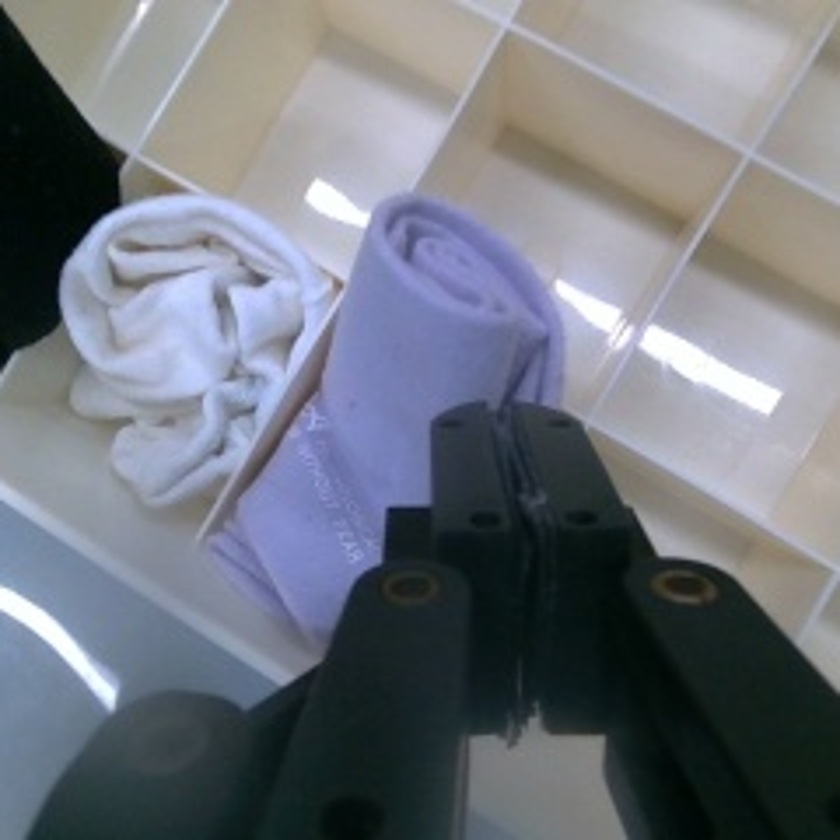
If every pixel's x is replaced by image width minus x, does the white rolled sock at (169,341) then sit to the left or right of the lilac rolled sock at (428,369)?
right

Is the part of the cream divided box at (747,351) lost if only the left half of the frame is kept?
yes

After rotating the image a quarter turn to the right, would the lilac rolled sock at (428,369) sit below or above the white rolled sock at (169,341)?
below

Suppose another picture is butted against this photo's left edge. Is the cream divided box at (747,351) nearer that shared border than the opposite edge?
no

